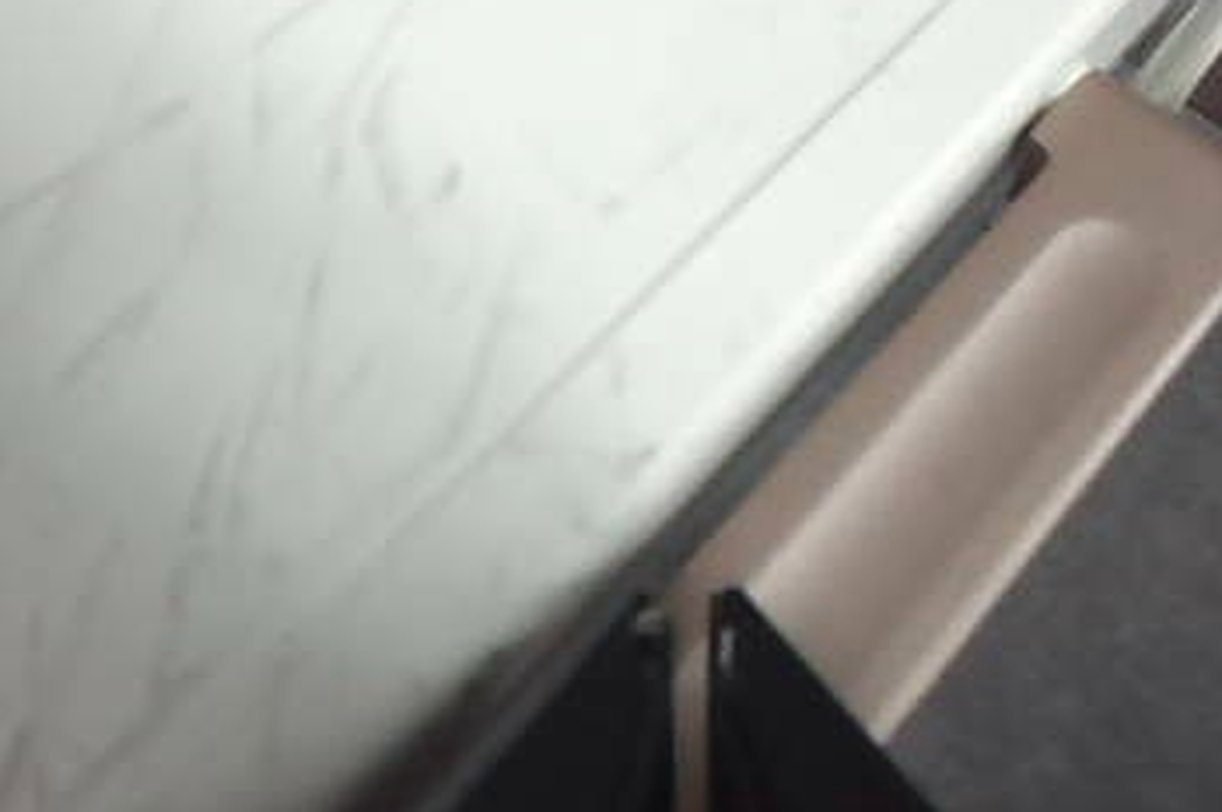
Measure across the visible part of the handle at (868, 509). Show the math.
True span ≈ 2.2 cm
Endpoints: (795, 452), (993, 608)
Span in pixels = √((993 - 795)² + (608 - 452)²) = 252 px
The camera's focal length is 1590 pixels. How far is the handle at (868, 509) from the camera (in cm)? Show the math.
Distance from the camera = focal length × true span / span in pixels = 1590 × 2.2 / 252 = 13.9 cm
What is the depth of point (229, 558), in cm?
12.2
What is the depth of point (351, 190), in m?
0.14
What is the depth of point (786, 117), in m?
0.15
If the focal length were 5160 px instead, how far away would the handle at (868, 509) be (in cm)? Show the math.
Distance from the camera = focal length × true span / span in pixels = 5160 × 2.2 / 252 = 45.0 cm
